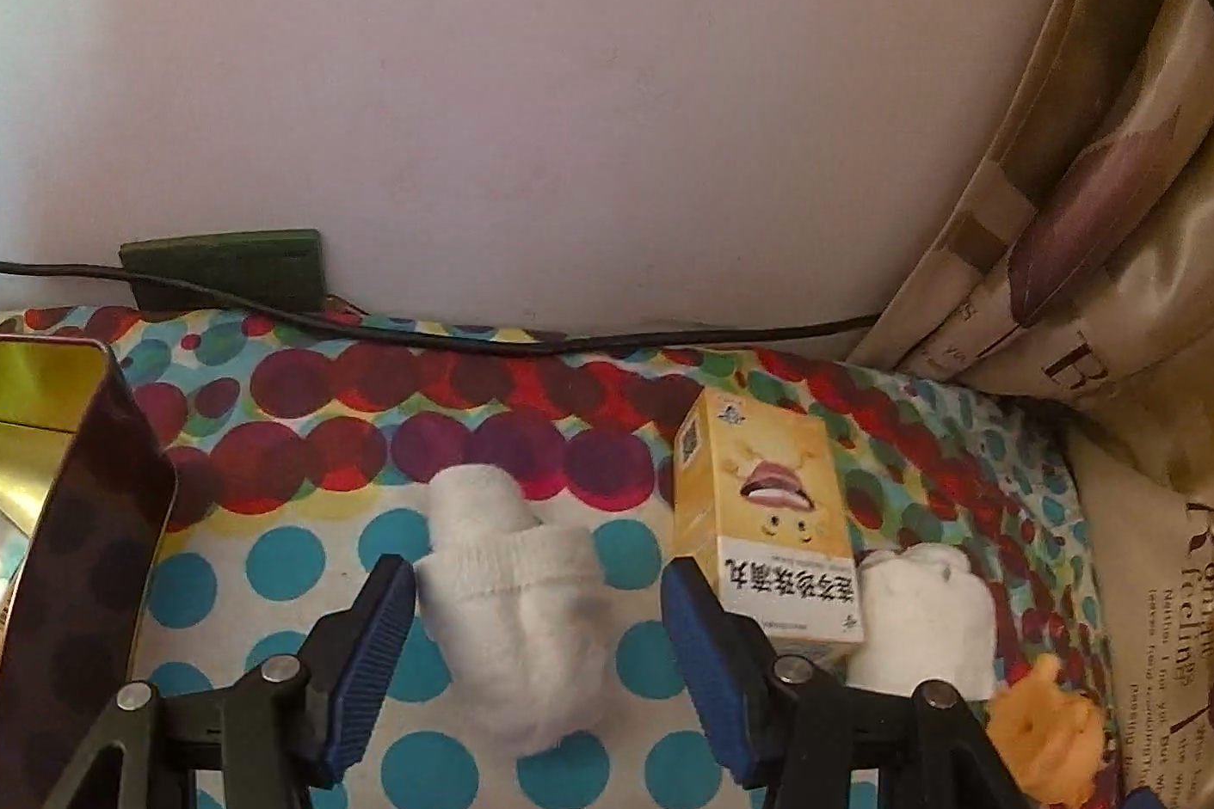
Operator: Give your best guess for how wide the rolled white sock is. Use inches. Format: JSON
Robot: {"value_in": 1.6}
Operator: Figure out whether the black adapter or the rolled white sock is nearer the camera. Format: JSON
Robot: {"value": "rolled white sock"}
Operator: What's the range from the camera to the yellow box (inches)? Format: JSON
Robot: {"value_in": 5.4}
